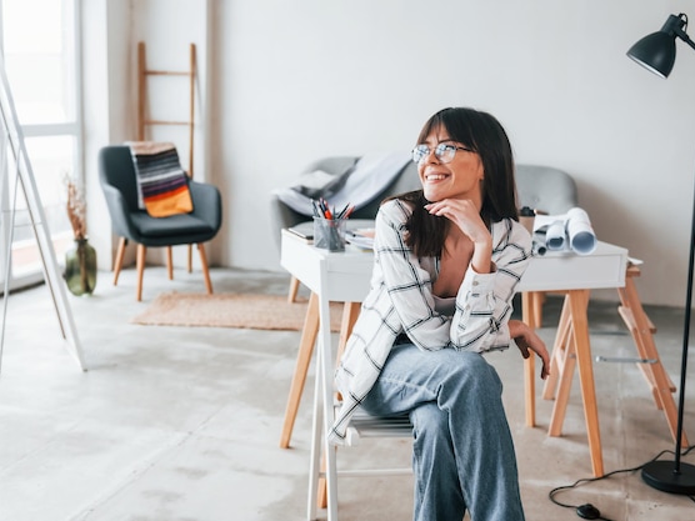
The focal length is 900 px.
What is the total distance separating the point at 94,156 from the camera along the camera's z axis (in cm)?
594

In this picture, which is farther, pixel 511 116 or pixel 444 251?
pixel 511 116

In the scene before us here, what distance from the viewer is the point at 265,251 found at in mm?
6184

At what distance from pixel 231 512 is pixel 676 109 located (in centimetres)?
389

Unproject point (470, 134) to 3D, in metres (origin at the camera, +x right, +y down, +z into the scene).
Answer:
(0.29, -0.30, 2.13)

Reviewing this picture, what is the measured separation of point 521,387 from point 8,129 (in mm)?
2419

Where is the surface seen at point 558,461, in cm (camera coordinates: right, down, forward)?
(72, 69, 307)

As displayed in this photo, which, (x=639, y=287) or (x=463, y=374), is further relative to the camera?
(x=639, y=287)

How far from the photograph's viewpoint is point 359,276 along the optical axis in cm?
263

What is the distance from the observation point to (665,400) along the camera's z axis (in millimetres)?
3244

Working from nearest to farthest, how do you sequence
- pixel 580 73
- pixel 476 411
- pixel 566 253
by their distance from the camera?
pixel 476 411
pixel 566 253
pixel 580 73

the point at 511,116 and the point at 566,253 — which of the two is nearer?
the point at 566,253

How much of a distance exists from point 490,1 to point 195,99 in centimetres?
202

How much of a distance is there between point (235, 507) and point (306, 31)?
388 cm

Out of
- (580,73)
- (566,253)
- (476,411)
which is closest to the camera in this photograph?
(476,411)

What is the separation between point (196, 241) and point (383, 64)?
5.41ft

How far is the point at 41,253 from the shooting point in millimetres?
3891

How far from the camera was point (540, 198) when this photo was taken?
206 inches

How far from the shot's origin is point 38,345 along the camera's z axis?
4248 millimetres

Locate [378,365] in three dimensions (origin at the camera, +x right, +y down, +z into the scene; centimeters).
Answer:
(7, 25, 212)

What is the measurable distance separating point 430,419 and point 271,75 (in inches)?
170

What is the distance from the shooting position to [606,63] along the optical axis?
5.37 meters

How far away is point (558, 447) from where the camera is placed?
3.19m
